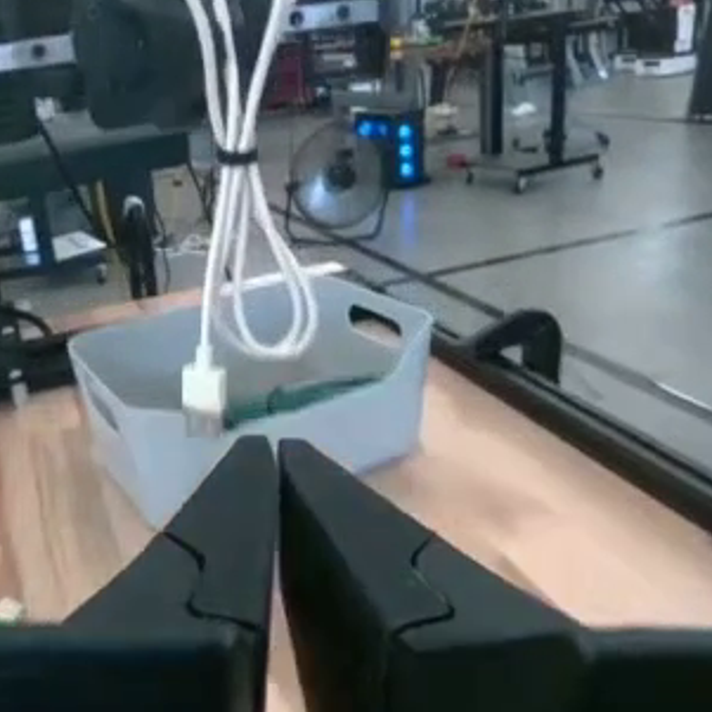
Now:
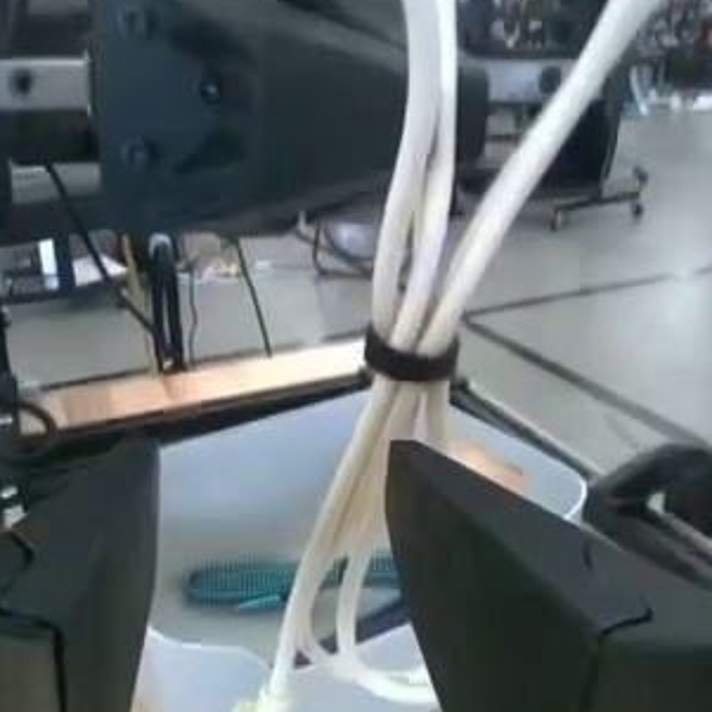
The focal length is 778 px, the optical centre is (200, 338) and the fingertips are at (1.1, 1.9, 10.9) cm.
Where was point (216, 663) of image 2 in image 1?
[169, 426]
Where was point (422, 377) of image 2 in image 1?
[241, 162]
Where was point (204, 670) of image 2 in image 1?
[161, 432]
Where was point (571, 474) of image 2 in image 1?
[427, 314]
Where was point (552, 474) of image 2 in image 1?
[411, 315]
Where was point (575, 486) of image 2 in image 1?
[424, 319]
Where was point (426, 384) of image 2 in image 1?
[244, 165]
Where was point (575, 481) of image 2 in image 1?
[425, 316]
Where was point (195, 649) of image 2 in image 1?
[155, 415]
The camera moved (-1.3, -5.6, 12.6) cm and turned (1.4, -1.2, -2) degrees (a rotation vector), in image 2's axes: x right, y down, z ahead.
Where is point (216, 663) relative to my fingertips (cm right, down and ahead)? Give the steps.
Same point in image 1: (169, 426)
Lens distortion: small
Without the rotation = (169, 426) rotated by (-1.4, 1.2, 2) degrees = (182, 444)
Parallax in y = 444 − 663 = -219 px
Pixels from centre = 444 − 338 = 106 px
Depth = (focal length × move down − pixels from centre × move ahead) ÷ parallax = (778 × (-5.6) − 106 × 12.6) ÷ (-219) = (-4356.8 − 1335.6) ÷ (-219) = -5692.4 ÷ (-219) = 26.0 cm
Right of the camera = (x − centre x) × depth ÷ focal length = (216 − 200) × 26.0 ÷ 778 = 0.5 cm
Down from the camera = (y − centre y) × depth ÷ focal length = (663 − 338) × 26.0 ÷ 778 = 10.9 cm
Offset = (right, down, depth) − fingertips = (0.5, 10.9, 26.0) − (1.1, 1.9, 10.9) = (-0.6, 9.0, 15.1) cm
Between the fingers? no
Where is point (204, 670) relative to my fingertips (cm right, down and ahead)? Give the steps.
Same point in image 1: (161, 432)
Lens distortion: small
Without the rotation = (161, 432) rotated by (-1.4, 1.2, 2) degrees = (174, 450)
Parallax in y = 450 − 670 = -220 px
Pixels from centre = 450 − 338 = 112 px
Depth = (focal length × move down − pixels from centre × move ahead) ÷ parallax = (778 × (-5.6) − 112 × 12.6) ÷ (-220) = (-4356.8 − 1411.2) ÷ (-220) = -5768 ÷ (-220) = 26.2 cm
Right of the camera = (x − centre x) × depth ÷ focal length = (204 − 200) × 26.2 ÷ 778 = 0.1 cm
Down from the camera = (y − centre y) × depth ÷ focal length = (670 − 338) × 26.2 ÷ 778 = 11.2 cm
Offset = (right, down, depth) − fingertips = (0.1, 11.2, 26.2) − (1.1, 1.9, 10.9) = (-1.0, 9.3, 15.3) cm
Between the fingers? no
